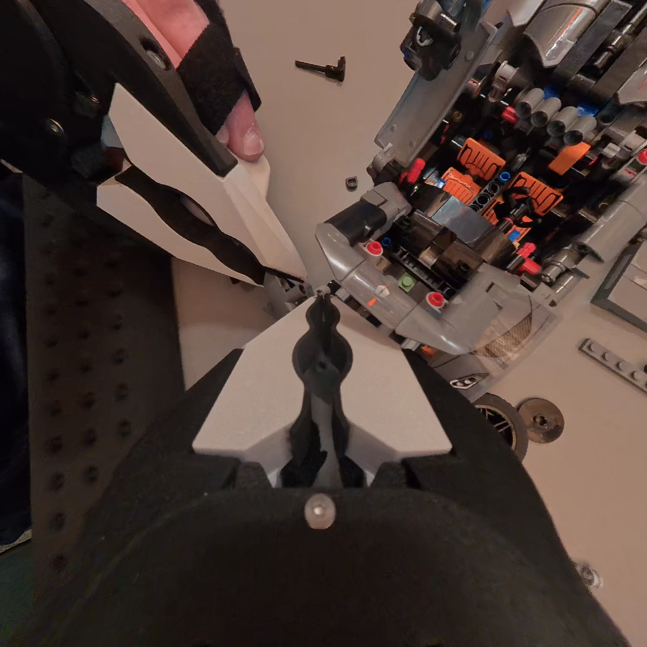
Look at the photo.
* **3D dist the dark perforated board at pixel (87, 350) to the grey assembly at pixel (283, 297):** 133 mm
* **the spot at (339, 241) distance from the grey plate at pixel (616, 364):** 171 mm
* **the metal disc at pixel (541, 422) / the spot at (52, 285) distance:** 315 mm
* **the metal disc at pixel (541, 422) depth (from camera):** 151 mm
